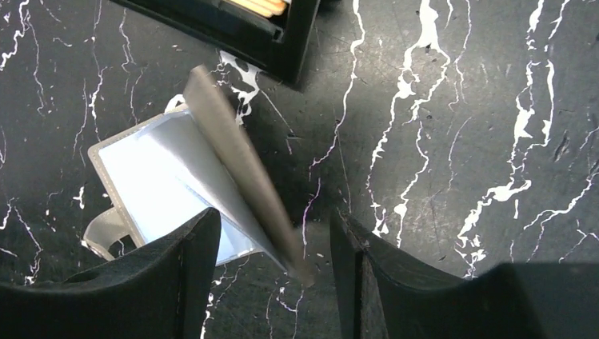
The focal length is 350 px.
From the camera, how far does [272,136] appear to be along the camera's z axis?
0.209 m

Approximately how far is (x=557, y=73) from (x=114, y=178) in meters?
0.259

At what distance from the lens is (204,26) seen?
16.9 cm

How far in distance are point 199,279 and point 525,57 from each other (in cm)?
19.1

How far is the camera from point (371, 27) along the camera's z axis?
0.190 meters

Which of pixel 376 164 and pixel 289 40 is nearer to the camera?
pixel 289 40

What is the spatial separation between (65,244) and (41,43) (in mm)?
138

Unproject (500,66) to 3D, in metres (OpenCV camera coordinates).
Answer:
(0.106, -0.054, 0.186)

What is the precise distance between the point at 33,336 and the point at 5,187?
0.878 feet

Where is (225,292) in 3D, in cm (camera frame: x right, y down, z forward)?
(-5.1, 8.4, 23.5)

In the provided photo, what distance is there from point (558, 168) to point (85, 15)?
0.951ft

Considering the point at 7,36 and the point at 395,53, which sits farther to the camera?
the point at 7,36

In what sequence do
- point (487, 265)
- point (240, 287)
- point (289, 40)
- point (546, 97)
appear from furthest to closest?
1. point (240, 287)
2. point (487, 265)
3. point (546, 97)
4. point (289, 40)

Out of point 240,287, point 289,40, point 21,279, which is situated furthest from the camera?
point 21,279

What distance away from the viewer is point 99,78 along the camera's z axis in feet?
0.712

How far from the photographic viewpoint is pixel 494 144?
0.193 m

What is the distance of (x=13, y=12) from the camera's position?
216 millimetres

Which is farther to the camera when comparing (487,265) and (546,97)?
(487,265)

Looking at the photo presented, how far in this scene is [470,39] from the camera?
185mm

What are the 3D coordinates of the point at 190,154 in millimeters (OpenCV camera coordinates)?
(-47, -6, 150)

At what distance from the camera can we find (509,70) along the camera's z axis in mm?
185

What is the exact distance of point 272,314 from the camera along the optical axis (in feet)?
0.766

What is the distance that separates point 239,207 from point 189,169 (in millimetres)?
28
